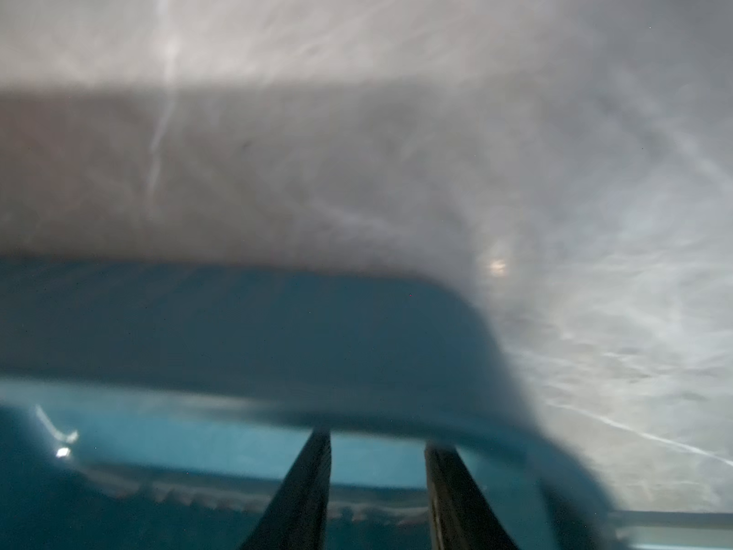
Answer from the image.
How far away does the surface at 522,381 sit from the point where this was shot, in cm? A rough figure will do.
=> Roughly 13 centimetres.
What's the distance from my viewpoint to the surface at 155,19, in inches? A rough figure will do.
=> 3 inches or so.
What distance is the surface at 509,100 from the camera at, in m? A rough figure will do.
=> Around 0.08 metres.
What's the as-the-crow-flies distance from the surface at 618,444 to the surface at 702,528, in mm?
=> Best guess: 85 millimetres.
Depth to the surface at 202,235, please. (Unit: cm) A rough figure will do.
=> 11 centimetres, roughly.
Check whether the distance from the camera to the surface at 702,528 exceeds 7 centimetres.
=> yes
